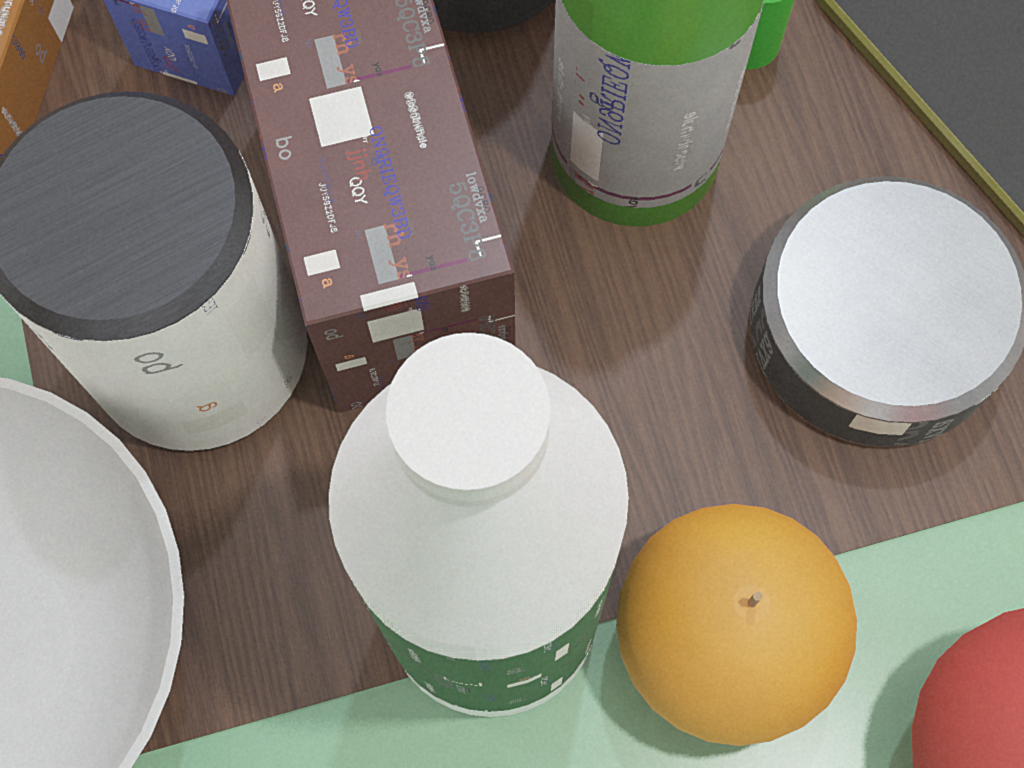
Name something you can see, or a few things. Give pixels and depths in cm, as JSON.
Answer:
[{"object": "can", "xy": [151, 268], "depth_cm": 37.1}, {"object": "bottle", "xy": [481, 523], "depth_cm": 27.7}]

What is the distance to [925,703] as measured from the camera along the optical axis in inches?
15.73

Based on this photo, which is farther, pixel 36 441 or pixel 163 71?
pixel 163 71

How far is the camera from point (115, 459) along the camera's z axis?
1.379ft

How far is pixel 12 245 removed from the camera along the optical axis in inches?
14.71

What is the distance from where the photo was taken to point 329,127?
1.371 ft

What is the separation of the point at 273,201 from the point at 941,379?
23.4 centimetres

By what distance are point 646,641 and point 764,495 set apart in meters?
0.087

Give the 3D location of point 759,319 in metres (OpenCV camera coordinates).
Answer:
(0.081, -0.021, 0.461)

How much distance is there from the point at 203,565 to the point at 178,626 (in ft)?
0.193

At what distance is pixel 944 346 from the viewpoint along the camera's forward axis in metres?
0.442

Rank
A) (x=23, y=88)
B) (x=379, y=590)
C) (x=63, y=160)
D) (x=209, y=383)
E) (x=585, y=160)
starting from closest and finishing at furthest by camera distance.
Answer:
(x=379, y=590) < (x=63, y=160) < (x=209, y=383) < (x=585, y=160) < (x=23, y=88)

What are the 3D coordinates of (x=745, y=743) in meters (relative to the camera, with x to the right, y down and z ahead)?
(0.066, 0.102, 0.403)

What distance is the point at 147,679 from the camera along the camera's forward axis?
0.418 meters

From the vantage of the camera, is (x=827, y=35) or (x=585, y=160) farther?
(x=827, y=35)

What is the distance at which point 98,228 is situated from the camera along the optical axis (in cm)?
37.5

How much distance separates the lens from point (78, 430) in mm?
425

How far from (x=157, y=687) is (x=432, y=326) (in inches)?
5.16
